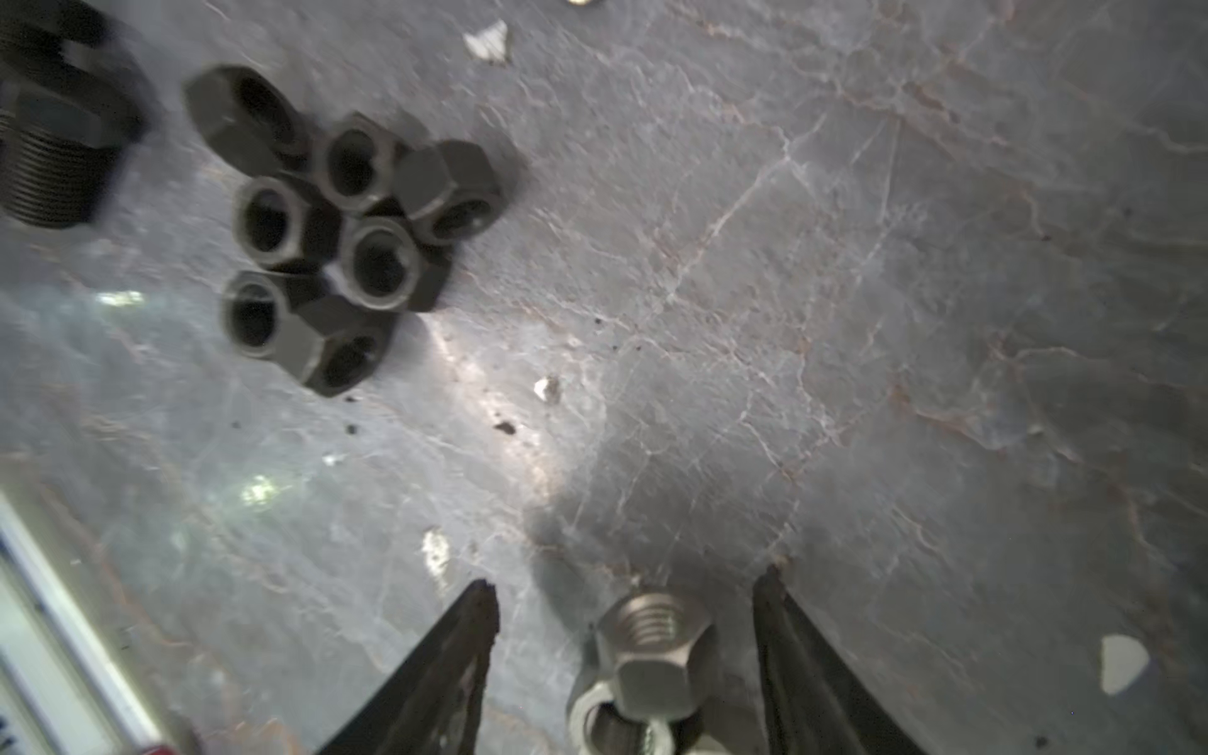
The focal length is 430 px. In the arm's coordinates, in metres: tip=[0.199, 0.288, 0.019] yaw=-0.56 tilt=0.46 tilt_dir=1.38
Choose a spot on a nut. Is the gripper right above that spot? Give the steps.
Nut: pixel (664, 648)
Going straight down, the gripper lands at: (619, 597)
Offset right in the picture ≈ 0.011 m
Offset up in the picture ≈ -0.001 m
Picture right, in the arm's axes = (cos(yaw), sin(yaw)) = (cos(-0.56), sin(-0.56)) = (0.847, -0.531)
Picture up, in the arm's axes = (-sin(yaw), cos(yaw)) = (0.531, 0.847)
Move = offset right · picture right + offset up · picture up = 0.011 · (0.847, -0.531) + (-0.001) · (0.531, 0.847) = (0.009, -0.007) m
Goal = tip + move = (0.199, 0.288) + (0.009, -0.007) = (0.208, 0.281) m
Length of the move = √(0.009² + (-0.007)²) = 0.011 m
Lined up (within 0.02 m)? 0.011 < 0.02, so yes
